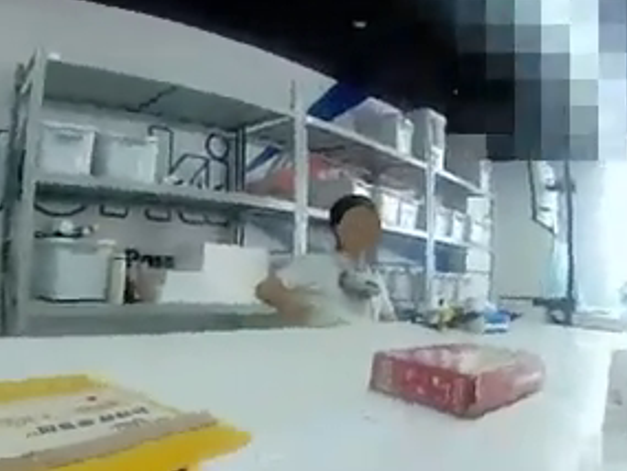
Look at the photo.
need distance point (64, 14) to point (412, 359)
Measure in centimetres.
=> 297.9 cm.
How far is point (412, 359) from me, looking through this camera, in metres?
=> 0.550 m.
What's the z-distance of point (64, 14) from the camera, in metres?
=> 2.452 m.
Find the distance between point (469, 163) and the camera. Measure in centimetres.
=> 506.8 cm.
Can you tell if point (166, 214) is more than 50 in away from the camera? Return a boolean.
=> True
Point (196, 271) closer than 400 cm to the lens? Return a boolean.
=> True
